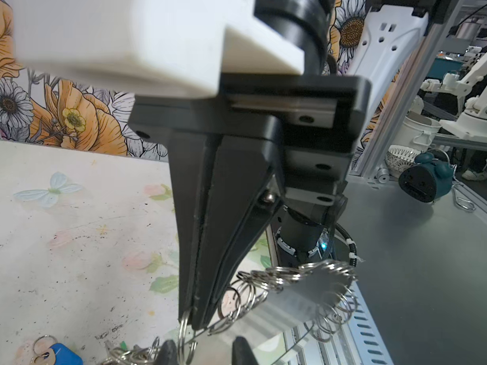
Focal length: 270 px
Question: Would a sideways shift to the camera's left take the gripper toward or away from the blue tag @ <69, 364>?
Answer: toward

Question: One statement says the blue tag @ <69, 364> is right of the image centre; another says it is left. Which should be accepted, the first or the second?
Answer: the second

